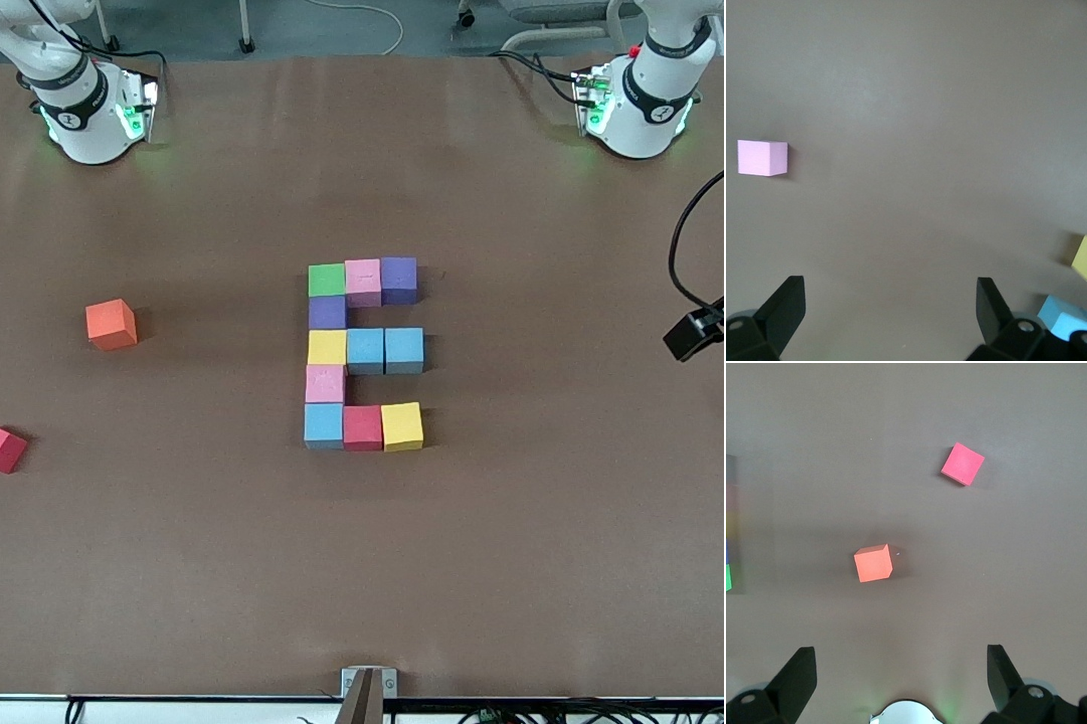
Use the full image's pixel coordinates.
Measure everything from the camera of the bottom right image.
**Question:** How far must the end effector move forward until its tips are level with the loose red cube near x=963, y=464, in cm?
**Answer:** 40.6

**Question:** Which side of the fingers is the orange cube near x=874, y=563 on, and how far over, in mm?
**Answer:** 79 to the left

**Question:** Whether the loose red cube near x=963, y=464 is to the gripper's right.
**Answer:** yes

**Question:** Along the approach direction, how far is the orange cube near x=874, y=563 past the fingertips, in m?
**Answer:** 0.427

